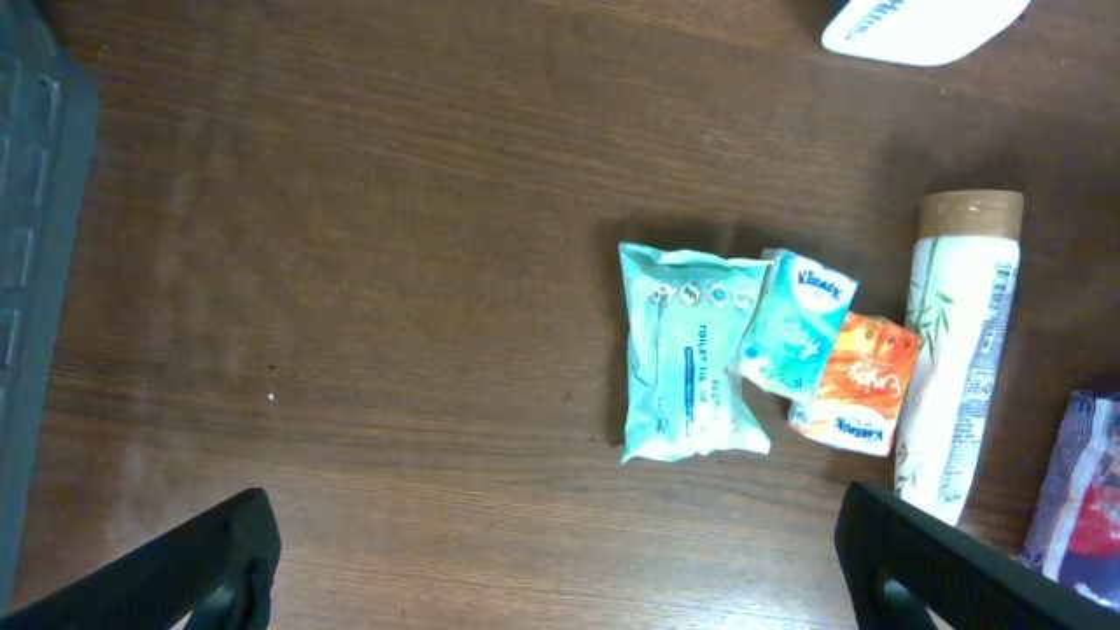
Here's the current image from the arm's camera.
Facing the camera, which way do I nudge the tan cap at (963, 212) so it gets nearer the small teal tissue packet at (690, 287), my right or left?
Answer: right
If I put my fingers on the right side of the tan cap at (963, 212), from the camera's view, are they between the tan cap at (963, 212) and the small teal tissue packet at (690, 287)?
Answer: no
